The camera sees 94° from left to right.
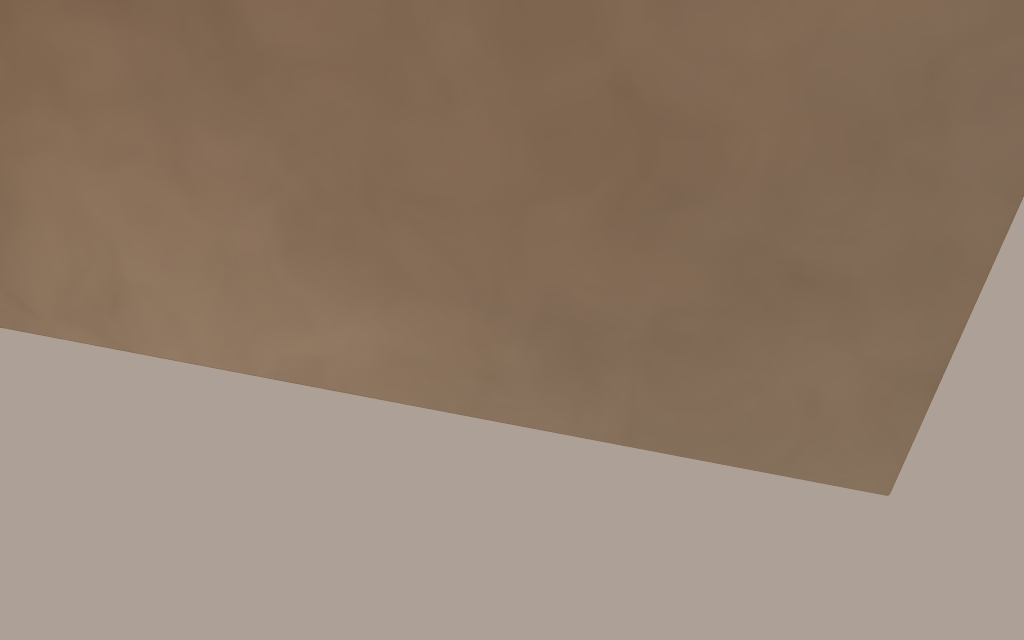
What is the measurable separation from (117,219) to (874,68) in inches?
95.09

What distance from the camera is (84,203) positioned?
1.706 m

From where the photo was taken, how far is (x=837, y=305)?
1.447m

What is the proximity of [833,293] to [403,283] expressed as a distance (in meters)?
1.344

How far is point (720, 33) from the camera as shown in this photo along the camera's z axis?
128.7cm

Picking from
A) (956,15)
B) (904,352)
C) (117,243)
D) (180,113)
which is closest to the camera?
(956,15)

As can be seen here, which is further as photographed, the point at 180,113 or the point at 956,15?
the point at 180,113

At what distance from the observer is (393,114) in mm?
1467

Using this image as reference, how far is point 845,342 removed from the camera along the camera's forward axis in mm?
1476

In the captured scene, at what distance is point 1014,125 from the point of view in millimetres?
1255

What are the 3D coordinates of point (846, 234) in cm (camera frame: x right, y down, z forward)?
(96.7, -24.7, 138.7)

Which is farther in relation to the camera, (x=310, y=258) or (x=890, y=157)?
(x=310, y=258)

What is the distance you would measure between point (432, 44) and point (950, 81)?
138.9cm

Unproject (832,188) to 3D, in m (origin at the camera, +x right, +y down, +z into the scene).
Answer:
(0.906, -0.372, 1.357)

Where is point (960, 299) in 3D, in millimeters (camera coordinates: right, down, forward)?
(1303, -60, 1395)

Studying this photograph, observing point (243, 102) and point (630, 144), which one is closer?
point (630, 144)

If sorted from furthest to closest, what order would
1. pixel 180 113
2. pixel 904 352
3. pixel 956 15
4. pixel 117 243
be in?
pixel 117 243 > pixel 180 113 > pixel 904 352 > pixel 956 15

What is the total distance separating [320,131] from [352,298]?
544 mm

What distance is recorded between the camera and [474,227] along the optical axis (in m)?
1.534

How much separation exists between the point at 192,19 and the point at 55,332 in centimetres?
133.7

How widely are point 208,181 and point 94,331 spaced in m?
0.824

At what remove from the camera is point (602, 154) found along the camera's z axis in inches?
55.77

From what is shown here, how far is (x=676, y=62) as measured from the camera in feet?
4.334
